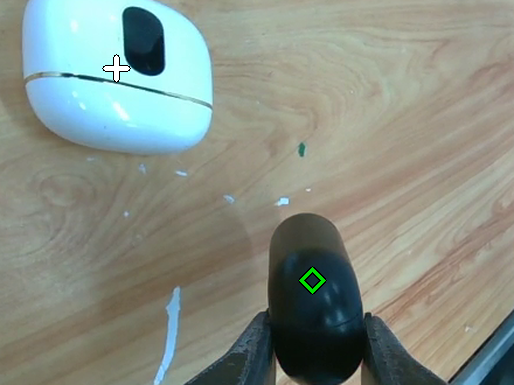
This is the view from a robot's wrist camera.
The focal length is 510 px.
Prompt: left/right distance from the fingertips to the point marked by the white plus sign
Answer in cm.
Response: left by 5.5 cm

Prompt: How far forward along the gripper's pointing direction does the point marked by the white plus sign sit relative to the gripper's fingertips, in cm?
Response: 4.6 cm

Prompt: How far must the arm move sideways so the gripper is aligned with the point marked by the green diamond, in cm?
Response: left by 0.2 cm

